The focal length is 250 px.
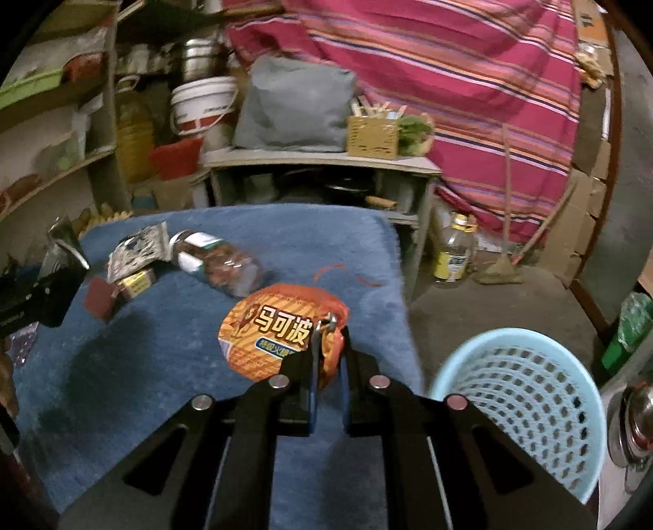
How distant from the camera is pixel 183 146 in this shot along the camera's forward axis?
27.37 inches

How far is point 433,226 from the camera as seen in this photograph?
106.2 centimetres

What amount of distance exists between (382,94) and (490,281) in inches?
40.33

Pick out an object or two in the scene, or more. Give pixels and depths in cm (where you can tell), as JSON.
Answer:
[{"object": "orange snack bag", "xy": [274, 330], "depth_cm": 13.8}, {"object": "light blue mesh basket", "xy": [527, 404]}]

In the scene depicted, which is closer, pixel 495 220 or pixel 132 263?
pixel 132 263

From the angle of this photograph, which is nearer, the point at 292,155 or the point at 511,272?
the point at 292,155

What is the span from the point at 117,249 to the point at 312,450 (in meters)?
0.414

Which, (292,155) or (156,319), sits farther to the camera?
(292,155)

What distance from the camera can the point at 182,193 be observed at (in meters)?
0.689

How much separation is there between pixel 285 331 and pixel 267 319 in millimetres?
15

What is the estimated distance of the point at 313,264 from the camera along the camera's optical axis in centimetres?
32.8

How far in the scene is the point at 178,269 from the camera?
0.328m

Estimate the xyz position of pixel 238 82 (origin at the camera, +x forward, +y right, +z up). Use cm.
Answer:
(85.4, -40.4, 84.0)

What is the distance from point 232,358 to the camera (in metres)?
0.135

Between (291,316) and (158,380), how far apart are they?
168 millimetres

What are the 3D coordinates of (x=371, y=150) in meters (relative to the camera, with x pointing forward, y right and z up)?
(0.703, 0.133, 0.360)

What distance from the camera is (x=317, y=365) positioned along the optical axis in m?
0.092

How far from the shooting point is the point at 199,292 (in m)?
0.290
